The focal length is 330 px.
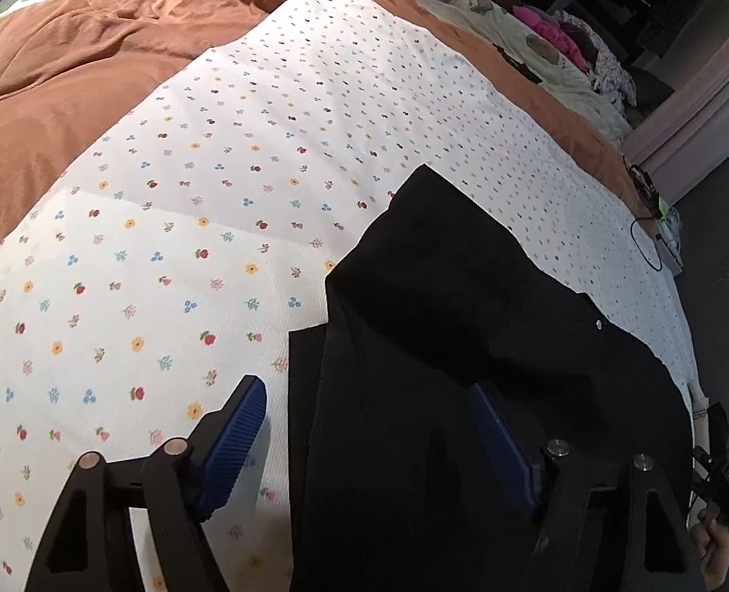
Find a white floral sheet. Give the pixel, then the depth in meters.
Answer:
(180, 234), 0.161 meters

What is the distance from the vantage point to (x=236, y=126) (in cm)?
22.0

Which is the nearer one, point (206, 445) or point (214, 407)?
point (206, 445)

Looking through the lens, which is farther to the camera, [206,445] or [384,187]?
[384,187]

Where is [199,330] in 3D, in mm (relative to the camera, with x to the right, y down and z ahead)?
(-78, 16, 140)

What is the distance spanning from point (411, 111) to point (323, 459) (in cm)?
37.5

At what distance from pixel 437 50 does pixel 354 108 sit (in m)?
0.273

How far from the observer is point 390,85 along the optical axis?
1.182 feet

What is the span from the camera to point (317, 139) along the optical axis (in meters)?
0.249

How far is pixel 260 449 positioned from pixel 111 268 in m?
0.119

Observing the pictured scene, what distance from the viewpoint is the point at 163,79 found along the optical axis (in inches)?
8.43

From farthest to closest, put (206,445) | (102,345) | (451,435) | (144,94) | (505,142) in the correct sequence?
(505,142), (144,94), (451,435), (102,345), (206,445)

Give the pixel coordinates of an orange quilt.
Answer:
(74, 70)

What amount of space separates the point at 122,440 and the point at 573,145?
79.2cm

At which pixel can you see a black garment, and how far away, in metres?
(450, 340), 0.172 metres

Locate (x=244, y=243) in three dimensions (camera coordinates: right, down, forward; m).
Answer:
(-0.068, -0.030, 0.176)

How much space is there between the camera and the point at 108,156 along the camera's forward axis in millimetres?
159

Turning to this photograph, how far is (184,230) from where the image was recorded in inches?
6.41

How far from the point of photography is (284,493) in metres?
0.122

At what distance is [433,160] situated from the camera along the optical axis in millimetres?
316
